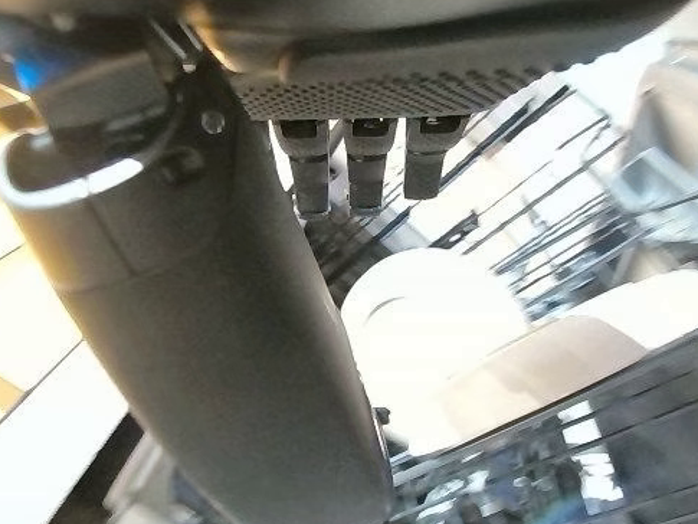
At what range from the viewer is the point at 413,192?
175 millimetres

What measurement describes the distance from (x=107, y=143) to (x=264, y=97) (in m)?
0.033

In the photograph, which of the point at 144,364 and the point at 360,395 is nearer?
the point at 144,364

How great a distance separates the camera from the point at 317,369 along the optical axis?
0.072m

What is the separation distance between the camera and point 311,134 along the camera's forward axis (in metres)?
0.134

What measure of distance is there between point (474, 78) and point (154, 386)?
0.223 ft

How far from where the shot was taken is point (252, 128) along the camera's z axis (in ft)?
0.200

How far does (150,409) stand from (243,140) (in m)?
0.043

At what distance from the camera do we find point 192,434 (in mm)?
68

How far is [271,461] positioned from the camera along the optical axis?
0.075 metres

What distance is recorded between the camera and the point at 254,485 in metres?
0.077

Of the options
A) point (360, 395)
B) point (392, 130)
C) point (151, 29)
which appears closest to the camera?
point (151, 29)

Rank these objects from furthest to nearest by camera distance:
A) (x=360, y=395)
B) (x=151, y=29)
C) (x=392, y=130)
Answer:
(x=392, y=130)
(x=360, y=395)
(x=151, y=29)

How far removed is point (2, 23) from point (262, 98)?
38 millimetres

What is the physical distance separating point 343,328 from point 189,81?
51 mm

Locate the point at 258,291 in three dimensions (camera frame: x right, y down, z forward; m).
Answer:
(-0.013, 0.004, 0.061)

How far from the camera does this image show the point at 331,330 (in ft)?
0.252

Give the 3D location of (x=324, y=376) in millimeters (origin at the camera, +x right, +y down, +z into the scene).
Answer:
(-4, 20, 74)

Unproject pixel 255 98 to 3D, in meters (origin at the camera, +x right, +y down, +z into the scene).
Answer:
(-0.016, -0.028, 0.075)

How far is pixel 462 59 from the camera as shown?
6.5 centimetres

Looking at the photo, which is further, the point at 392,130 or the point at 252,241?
the point at 392,130

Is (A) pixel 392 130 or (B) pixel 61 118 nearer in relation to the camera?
(B) pixel 61 118
